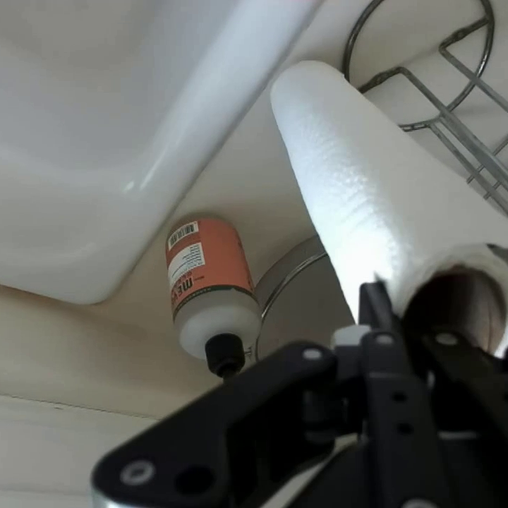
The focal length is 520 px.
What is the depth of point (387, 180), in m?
0.180
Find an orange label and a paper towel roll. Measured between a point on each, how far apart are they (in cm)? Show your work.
Orange label: at (203, 248), depth ≈ 40.7 cm
Paper towel roll: at (407, 226), depth ≈ 15.8 cm
Difference across the image ≈ 10.6 cm
Depth difference = 40.7 − 15.8 = 24.9 cm
Distance = √(difference across the image² + depth difference²) = √(10.6² + 24.9²) = 27.1 cm
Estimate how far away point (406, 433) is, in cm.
8.7
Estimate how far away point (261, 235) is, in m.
0.482
